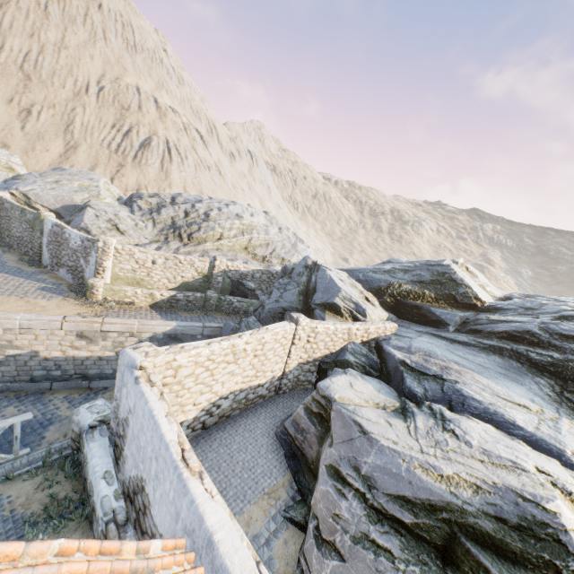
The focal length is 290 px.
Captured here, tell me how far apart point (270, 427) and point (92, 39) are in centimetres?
8179

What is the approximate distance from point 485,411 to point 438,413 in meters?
1.85

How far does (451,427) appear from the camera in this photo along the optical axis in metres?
6.72

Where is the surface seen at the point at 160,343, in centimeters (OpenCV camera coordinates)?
(-643, 289, 1454)

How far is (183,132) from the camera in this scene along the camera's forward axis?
57469mm

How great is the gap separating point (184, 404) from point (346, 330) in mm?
7288

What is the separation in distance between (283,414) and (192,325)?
7.19 meters

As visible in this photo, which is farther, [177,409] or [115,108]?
[115,108]

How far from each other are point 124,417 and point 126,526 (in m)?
1.83

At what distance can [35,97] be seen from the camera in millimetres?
44062

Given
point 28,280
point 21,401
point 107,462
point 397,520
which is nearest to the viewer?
point 397,520

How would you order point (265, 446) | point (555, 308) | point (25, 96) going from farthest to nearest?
point (25, 96) → point (555, 308) → point (265, 446)

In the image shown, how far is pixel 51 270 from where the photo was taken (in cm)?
1731

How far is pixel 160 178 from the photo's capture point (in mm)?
46750

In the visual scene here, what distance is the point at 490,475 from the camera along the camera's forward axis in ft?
17.0

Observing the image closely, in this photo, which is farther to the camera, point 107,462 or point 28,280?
point 28,280

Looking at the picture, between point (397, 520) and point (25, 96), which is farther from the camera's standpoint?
point (25, 96)

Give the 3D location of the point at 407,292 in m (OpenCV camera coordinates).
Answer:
(7.21, 0.35, 17.16)

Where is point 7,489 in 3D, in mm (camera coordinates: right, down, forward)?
(-5765, 4173, 5922)

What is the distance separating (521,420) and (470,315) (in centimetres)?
909

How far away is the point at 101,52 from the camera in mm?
57750

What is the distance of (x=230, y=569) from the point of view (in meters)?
3.14

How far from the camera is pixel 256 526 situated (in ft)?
21.2
